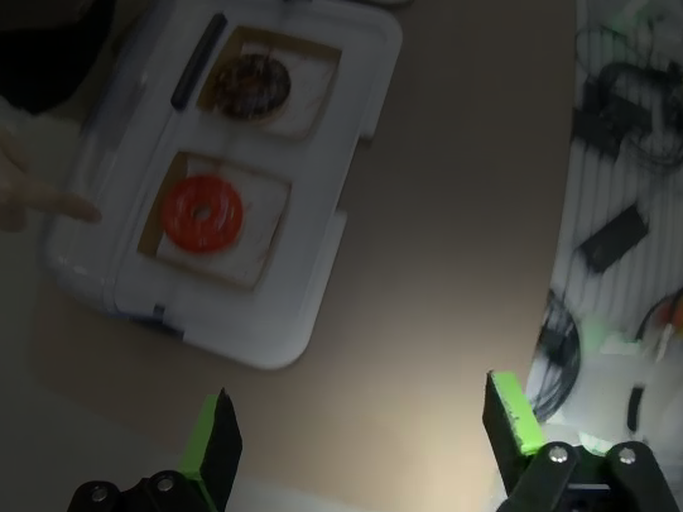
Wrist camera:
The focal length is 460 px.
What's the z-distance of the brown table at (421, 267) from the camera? In this image, the depth of the brown table at (421, 267) is roughly 50.0 centimeters.
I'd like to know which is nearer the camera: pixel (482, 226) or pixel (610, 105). Comparing pixel (482, 226) with pixel (610, 105), the nearer to the camera is pixel (482, 226).
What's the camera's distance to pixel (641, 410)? The depth of pixel (641, 410) is 41.4 centimeters.
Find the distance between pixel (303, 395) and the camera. From where the picture was taken, pixel (303, 395) is about 47.7 centimeters away.
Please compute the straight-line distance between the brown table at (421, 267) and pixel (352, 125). The brown table at (421, 267) and pixel (352, 125) sit about 17.9 centimeters from each other.
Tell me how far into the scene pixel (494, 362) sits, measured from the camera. The z-distance from the camera to pixel (494, 362) is 48.4 centimeters.
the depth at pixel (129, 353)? From where the picture was taken, pixel (129, 353) is about 48.1 centimeters away.
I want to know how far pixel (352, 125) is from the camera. The range from the camera to pixel (352, 125) is 51.6 centimeters.
